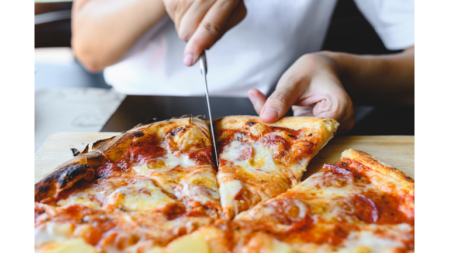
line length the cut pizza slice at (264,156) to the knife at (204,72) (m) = 0.12
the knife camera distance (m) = 0.43
